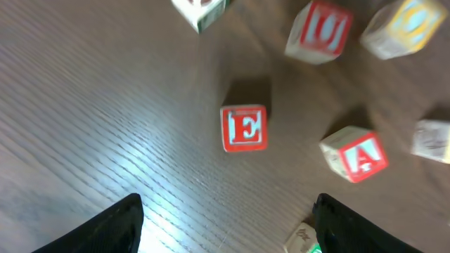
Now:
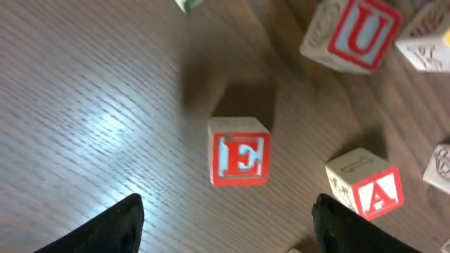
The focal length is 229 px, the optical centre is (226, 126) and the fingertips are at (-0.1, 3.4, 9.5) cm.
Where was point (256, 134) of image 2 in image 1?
[255, 108]
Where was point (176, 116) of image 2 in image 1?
[195, 108]
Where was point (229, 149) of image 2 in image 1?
[235, 121]
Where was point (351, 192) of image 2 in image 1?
[340, 156]
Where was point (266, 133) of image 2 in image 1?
[262, 107]
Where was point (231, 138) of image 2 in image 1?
[236, 113]
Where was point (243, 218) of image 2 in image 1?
[254, 192]
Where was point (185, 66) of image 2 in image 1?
[199, 70]
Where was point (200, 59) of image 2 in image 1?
[211, 64]
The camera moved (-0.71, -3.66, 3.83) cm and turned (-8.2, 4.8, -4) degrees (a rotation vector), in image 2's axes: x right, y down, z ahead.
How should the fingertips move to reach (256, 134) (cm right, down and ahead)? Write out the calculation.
Match in image 1: (255, 108)
Lens distortion: small
Corrected for the turn = (255, 108) rotated by (8.2, -4.8, 4) degrees = (238, 76)
Disparity in y = 76 - 134 = -58 px
Pixels from centre = 76 - 126 = -50 px
Depth = (focal length * move down - pixels from centre * move ahead) / disparity = (229 * (-3.66) - (-50) * 3.83) / (-58) = (-838.14 - (-191.5)) / (-58) = -646.64 / (-58) = 11.1 cm
Right of the camera = (x - centre x) * depth / focal length = (256 - 226) * 11.1 / 229 = 1.5 cm
Down from the camera = (y - centre y) * depth / focal length = (134 - 126) * 11.1 / 229 = 0.4 cm
Offset = (right, down, depth) - fingertips = (1.5, 0.4, 11.1) - (-0.1, 3.4, 9.5) = (1.6, -3.0, 1.6) cm
If I closed now, would that point be between the fingertips? no
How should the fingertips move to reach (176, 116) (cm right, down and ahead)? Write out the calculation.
Match in image 1: (195, 108)
Lens distortion: small
Corrected for the turn = (195, 108) rotated by (8.2, -4.8, 4) degrees = (177, 71)
Disparity in y = 71 - 116 = -45 px
Pixels from centre = 71 - 126 = -55 px
Depth = (focal length * move down - pixels from centre * move ahead) / disparity = (229 * (-3.66) - (-55) * 3.83) / (-45) = (-838.14 - (-210.65)) / (-45) = -627.49 / (-45) = 13.9 cm
Right of the camera = (x - centre x) * depth / focal length = (176 - 226) * 13.9 / 229 = -3.0 cm
Down from the camera = (y - centre y) * depth / focal length = (116 - 126) * 13.9 / 229 = -0.6 cm
Offset = (right, down, depth) - fingertips = (-3.0, -0.6, 13.9) - (-0.1, 3.4, 9.5) = (-2.9, -4.0, 4.4) cm
If I closed now, would that point be between the fingertips? no
